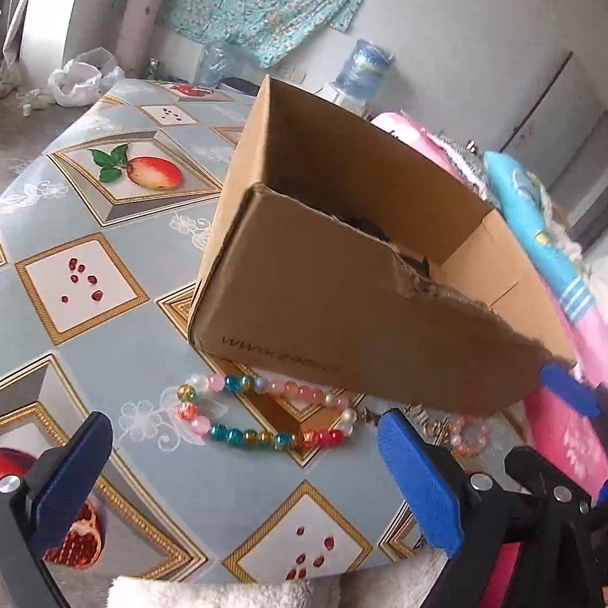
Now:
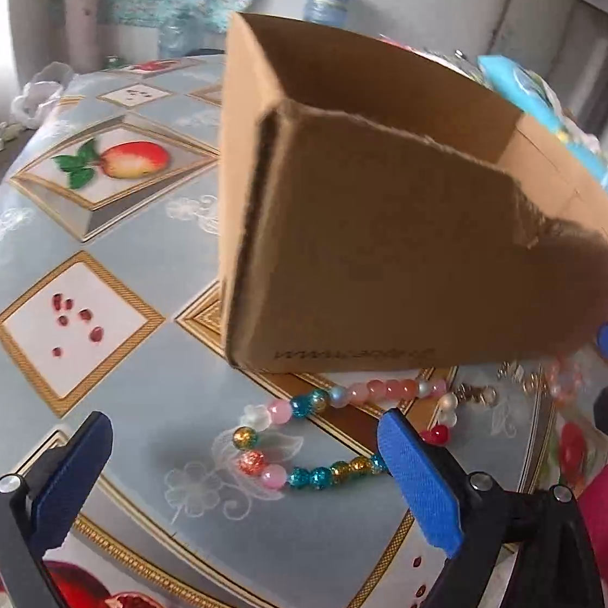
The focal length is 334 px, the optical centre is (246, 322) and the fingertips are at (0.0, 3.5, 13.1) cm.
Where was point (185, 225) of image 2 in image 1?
[181, 237]
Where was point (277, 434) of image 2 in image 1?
[210, 399]
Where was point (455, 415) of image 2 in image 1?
[351, 428]
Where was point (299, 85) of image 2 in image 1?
[290, 159]
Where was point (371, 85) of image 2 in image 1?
[358, 166]
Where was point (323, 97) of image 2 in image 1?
[307, 173]
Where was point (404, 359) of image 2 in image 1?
[318, 372]
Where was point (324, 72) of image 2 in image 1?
[317, 151]
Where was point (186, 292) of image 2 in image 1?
[170, 284]
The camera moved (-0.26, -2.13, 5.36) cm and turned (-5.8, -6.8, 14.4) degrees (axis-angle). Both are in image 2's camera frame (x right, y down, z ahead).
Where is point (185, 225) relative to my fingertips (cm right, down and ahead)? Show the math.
Same point in image 1: (181, 237)
Lens distortion: too large to triangulate
Estimated depth ≈ 18.8 cm
Right of the camera ≈ -3.5 cm
Down from the camera ≈ -5.7 cm
From the fingertips = (right, down, depth) − fingertips = (-3.5, -5.7, 18.8) − (0.0, 3.5, 13.1) = (-3.5, -9.2, 5.7) cm
Is that point where the fingertips would close? no
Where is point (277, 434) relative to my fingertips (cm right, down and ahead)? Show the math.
Same point in image 1: (210, 399)
Lens distortion: small
Without the rotation = (210, 399) rotated by (5.8, 6.8, -14.4) degrees = (265, 366)
Disparity in y = 366 − 434 = -68 px
Pixels from centre = 366 − 322 = 44 px
Depth = (focal length × move down − pixels from centre × move ahead) / disparity = (334 × (-2.13) − 44 × 5.36) / (-68) = (-711.42 − 235.84) / (-68) = -947.26 / (-68) = 13.9 cm
Right of the camera ≈ 1.4 cm
Down from the camera ≈ 4.8 cm
From the fingertips = (right, down, depth) − fingertips = (1.4, 4.8, 13.9) − (0.0, 3.5, 13.1) = (1.4, 1.3, 0.8) cm
Is that point where the fingertips would close? maybe
